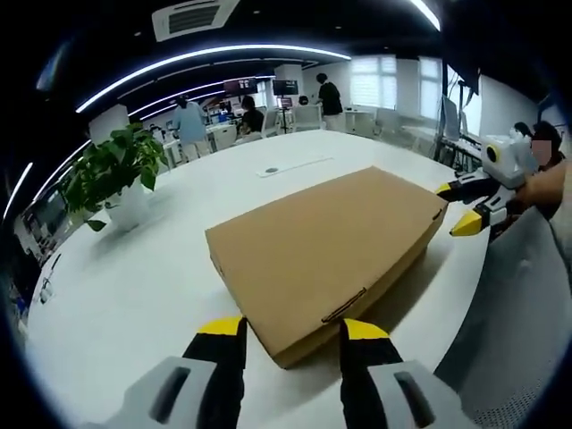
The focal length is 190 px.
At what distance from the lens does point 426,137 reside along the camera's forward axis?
1.55 metres

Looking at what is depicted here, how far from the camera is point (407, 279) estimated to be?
22.6cm

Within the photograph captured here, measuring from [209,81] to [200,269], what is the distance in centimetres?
658.6

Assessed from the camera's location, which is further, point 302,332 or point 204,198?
point 204,198

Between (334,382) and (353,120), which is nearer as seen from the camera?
(334,382)

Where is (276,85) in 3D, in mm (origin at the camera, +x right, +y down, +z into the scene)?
(-333, -2715, 2671)

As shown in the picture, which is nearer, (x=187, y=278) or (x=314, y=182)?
(x=187, y=278)

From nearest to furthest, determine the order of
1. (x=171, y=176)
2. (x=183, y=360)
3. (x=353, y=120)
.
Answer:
(x=183, y=360) → (x=171, y=176) → (x=353, y=120)

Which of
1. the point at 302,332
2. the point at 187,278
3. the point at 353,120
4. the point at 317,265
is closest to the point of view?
the point at 302,332

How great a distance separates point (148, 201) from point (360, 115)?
15.612 feet

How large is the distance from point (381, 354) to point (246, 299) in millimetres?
91

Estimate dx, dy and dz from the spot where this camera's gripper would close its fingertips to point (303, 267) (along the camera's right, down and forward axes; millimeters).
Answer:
(9, -25, 14)

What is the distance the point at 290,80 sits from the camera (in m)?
2.74

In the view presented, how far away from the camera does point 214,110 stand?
4.60m

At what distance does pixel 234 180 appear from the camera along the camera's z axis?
539 mm

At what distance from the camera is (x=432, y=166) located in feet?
1.91

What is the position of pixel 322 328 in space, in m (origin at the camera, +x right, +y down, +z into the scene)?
(0.017, 0.058, 0.104)

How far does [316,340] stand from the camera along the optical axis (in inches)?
4.34

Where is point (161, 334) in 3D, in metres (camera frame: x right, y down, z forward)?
(-0.182, 0.139, 0.181)

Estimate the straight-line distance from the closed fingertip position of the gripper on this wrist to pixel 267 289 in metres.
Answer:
0.02

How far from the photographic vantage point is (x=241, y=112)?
8.332 feet

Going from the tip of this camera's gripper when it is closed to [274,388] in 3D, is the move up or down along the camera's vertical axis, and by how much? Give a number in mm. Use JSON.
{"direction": "down", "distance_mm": 105}

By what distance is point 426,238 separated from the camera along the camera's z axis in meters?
0.17

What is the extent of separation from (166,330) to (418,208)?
1.178 feet

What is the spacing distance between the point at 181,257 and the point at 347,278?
29.7 cm

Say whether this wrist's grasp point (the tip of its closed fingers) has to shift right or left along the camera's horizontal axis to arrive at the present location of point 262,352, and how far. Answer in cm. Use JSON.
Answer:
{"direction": "left", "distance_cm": 3.3}

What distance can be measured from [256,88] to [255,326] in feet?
11.64
